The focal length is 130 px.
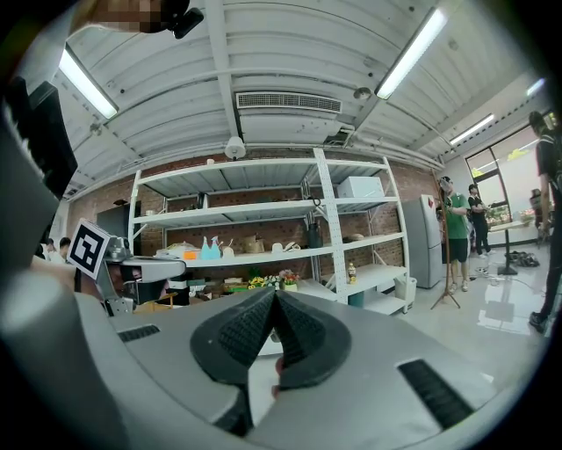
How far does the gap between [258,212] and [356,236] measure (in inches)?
38.47

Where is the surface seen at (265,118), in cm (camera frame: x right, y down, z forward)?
(-14.1, -124.9, 130.9)

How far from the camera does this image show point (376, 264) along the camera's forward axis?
63.52 inches

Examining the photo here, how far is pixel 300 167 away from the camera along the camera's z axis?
1.284 metres

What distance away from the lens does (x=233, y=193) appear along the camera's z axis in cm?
169.0

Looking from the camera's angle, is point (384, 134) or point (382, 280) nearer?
point (382, 280)

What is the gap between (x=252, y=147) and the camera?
1703 millimetres

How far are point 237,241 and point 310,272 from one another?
3.392 ft

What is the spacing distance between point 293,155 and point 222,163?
4.004 ft

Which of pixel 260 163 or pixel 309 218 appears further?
pixel 309 218

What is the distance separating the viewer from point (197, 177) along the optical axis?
120.3 cm

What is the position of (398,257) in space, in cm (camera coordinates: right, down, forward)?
(215.1, 59.4, 185.1)

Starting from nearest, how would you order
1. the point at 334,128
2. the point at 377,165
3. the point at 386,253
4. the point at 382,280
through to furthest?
the point at 382,280
the point at 377,165
the point at 334,128
the point at 386,253

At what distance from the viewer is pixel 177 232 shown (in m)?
1.547

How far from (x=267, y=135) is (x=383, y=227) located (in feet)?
7.584

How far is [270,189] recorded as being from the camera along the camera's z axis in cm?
174.4

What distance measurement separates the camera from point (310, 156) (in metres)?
1.919
